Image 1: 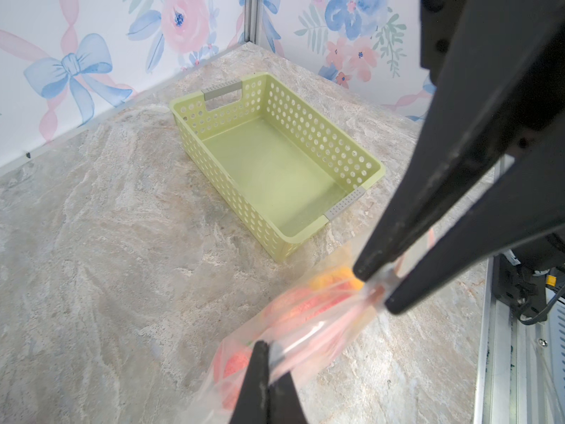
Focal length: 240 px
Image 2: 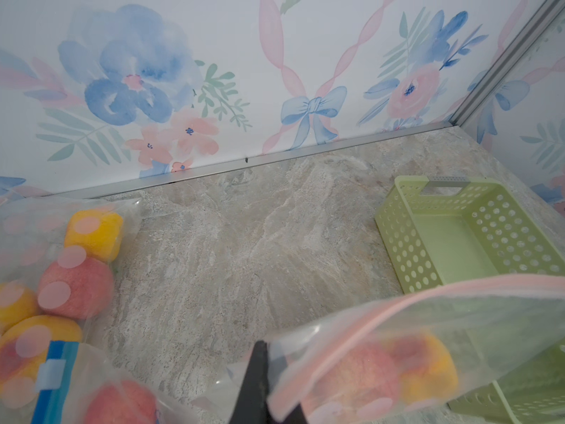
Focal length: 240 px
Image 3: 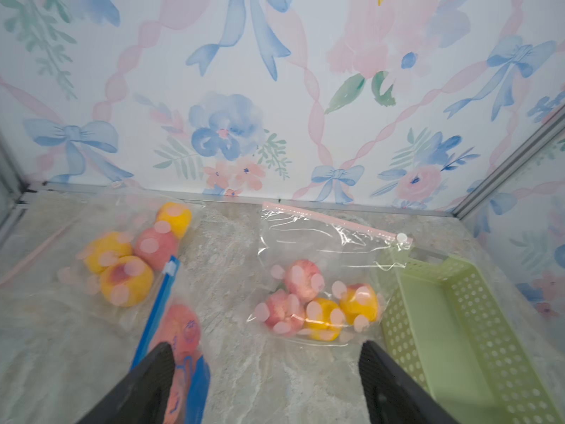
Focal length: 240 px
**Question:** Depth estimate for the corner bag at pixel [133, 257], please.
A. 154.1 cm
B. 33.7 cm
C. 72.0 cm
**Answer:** B

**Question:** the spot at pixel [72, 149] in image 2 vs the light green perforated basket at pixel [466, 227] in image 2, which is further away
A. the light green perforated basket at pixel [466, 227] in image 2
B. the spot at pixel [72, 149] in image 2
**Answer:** A

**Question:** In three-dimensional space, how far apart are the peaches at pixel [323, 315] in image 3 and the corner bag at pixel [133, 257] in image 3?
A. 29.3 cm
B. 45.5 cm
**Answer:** A

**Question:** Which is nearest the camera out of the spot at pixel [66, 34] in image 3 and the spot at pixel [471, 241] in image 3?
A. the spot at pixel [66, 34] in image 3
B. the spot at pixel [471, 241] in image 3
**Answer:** A

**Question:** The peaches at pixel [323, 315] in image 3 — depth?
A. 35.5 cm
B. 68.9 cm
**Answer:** A

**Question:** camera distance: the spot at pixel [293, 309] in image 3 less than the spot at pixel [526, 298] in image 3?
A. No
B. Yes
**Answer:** B

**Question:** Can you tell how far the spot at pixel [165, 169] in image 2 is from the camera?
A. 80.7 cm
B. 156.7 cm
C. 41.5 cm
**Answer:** C

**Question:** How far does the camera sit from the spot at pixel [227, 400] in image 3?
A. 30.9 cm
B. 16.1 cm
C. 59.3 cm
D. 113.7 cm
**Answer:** A

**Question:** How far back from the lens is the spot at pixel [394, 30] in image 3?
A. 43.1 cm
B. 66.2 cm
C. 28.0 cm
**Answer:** A

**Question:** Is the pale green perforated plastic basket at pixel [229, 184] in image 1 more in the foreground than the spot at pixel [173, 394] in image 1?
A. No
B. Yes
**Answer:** A

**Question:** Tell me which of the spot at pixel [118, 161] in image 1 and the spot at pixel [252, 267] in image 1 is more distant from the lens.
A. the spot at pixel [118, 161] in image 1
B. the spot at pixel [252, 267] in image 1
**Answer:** A

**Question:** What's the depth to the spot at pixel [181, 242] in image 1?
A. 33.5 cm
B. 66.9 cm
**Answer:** A

